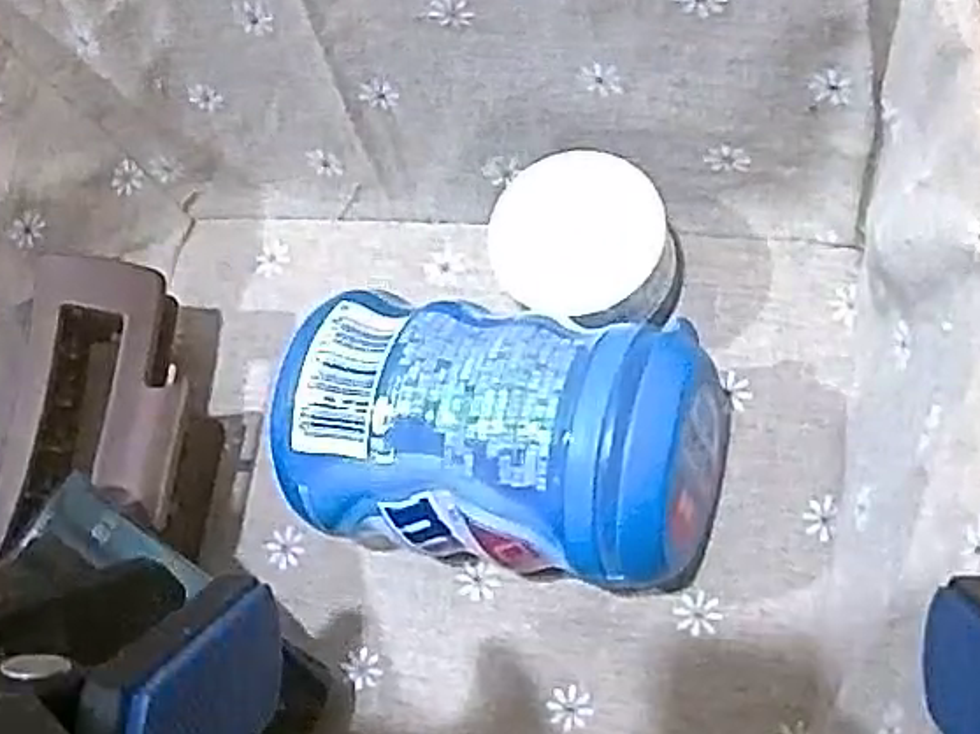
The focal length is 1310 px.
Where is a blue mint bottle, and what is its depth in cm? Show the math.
Pixel: (499, 441)
Edges: (269, 408), (724, 465)
Apparent size = sqrt((724 - 269)**2 + (465 - 408)**2) = 459 px
True size ~ 8.7 cm
Distance from the camera = focal length * true size / apparent size = 1310 * 8.7 / 459 = 24.8 cm
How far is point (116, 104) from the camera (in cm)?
29.5
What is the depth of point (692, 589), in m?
0.26
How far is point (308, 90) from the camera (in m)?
0.28
